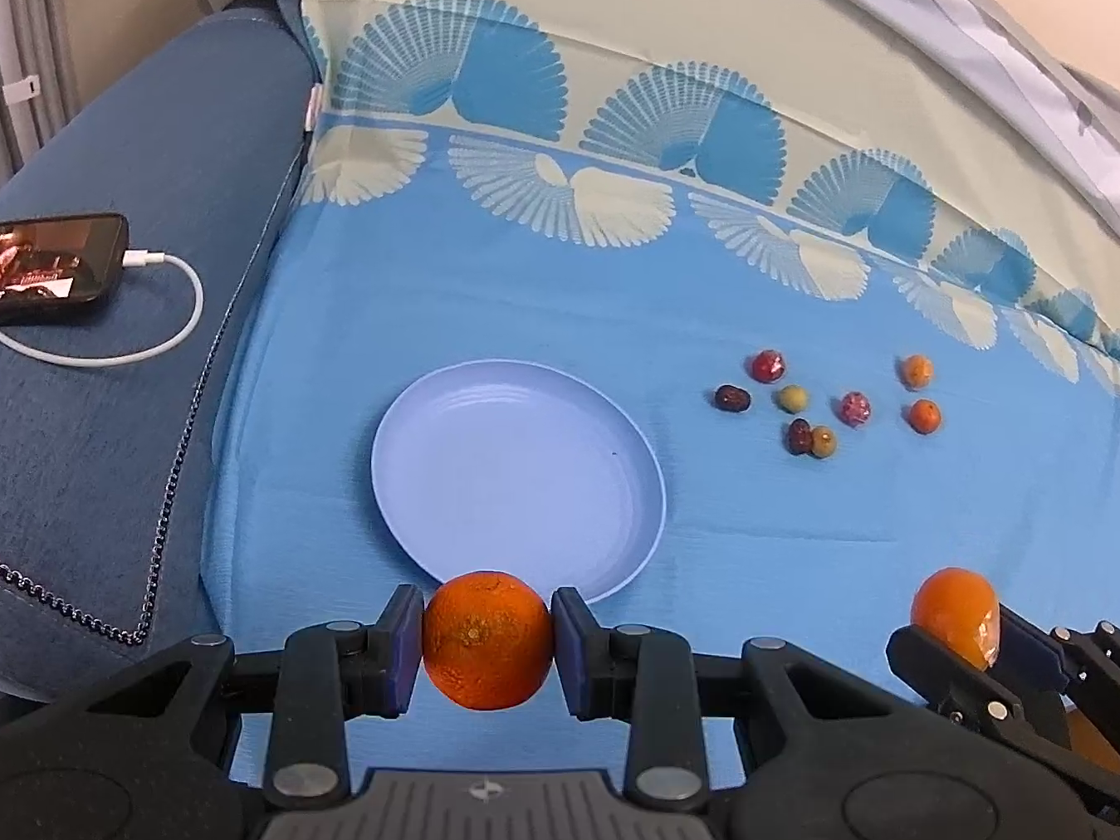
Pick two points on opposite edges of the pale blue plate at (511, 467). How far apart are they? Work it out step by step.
True size ≈ 20.1 cm
Edge pixels: (372, 452), (665, 503)
Size in pixels = sqrt((665 - 372)^2 + (503 - 452)^2) = 297 px
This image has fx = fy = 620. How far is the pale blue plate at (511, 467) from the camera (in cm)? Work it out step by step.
Distance from the camera = focal length * true size / size in pixels = 620 * 20.1 / 297 = 42.0 cm
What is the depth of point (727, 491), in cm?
45.9
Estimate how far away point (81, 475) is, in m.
0.240
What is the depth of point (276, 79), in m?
0.501
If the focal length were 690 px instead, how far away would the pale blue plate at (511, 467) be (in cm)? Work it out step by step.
Distance from the camera = focal length * true size / size in pixels = 690 * 20.1 / 297 = 46.7 cm
